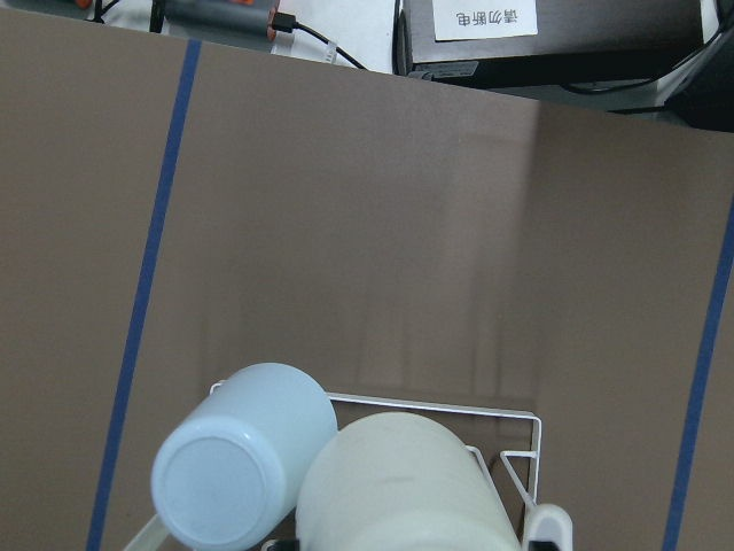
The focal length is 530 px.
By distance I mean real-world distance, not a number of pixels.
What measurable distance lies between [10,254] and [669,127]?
48.0 cm

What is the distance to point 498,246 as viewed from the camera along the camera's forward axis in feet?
1.234

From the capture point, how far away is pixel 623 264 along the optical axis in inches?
14.73

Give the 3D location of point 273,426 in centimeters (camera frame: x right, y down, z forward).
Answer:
(-4.1, 6.6, 23.1)

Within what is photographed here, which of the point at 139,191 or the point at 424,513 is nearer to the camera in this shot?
the point at 424,513

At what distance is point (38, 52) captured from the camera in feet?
1.260

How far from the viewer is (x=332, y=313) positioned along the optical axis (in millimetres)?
378

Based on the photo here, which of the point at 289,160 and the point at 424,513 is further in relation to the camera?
the point at 289,160

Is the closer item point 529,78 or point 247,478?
point 247,478

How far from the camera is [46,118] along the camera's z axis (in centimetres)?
38.4

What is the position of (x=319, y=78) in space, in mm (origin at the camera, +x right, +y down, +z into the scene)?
(-35, -140, 380)

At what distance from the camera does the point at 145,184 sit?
1.252 ft

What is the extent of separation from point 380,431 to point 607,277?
0.846ft

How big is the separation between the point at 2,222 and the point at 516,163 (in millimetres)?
373

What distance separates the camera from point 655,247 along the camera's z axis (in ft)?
1.227

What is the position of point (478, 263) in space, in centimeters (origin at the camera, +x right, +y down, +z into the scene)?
(7.8, -0.7, 37.6)

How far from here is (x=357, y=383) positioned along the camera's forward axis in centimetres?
37.7

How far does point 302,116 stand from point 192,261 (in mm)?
130

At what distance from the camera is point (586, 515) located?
37.2cm

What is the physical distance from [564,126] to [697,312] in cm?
16.1

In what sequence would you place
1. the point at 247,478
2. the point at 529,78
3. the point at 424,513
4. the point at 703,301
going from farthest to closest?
the point at 529,78 → the point at 703,301 → the point at 247,478 → the point at 424,513

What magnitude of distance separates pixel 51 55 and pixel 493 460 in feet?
1.416

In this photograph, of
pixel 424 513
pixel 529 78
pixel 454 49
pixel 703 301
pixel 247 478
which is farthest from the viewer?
pixel 529 78
